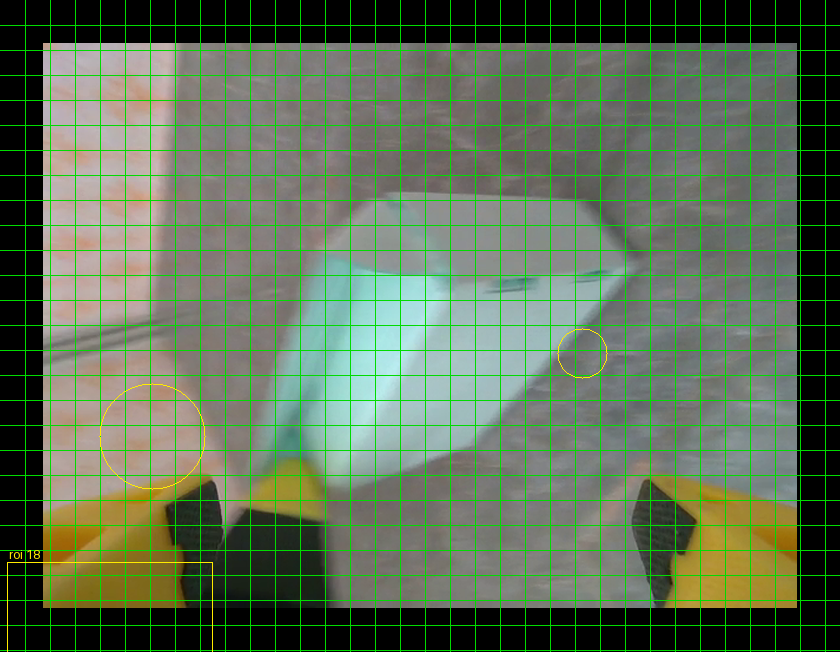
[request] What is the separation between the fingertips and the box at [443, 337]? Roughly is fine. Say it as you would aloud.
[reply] seven centimetres
